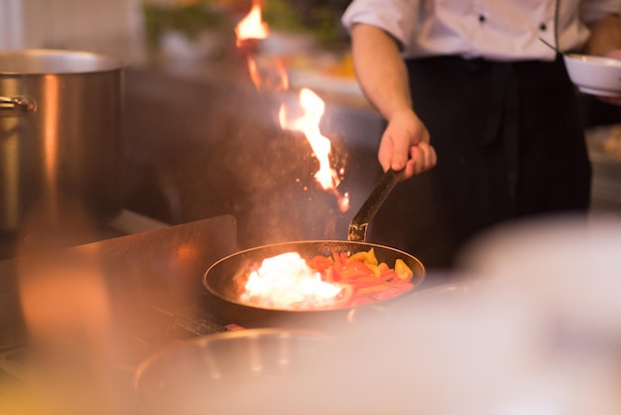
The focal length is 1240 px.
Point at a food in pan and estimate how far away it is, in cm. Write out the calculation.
Location: (323, 280)
Opposite edges: (238, 286), (413, 274)
Size in the image = √((413 − 238)² + (286 − 274)²) = 175 px
Real size ≈ 22.8 cm
Depth = focal length × real size / size in the image = 1240 × 22.8 / 175 = 161.6 cm
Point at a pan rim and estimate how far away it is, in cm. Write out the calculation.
Location: (308, 243)
Opposite edges: (202, 281), (423, 265)
Size in the image = √((423 − 202)² + (281 − 265)²) = 222 px
Real size ≈ 28.5 cm
Depth = focal length × real size / size in the image = 1240 × 28.5 / 222 = 159.2 cm
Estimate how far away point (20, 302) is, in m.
1.56
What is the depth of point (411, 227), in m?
2.19
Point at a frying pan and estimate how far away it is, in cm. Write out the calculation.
Location: (306, 249)
Opposite edges: (210, 311), (401, 174)
Size in the image = √((401 − 210)² + (311 − 174)²) = 235 px
Real size ≈ 31.2 cm
Depth = focal length × real size / size in the image = 1240 × 31.2 / 235 = 164.6 cm
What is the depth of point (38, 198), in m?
1.90
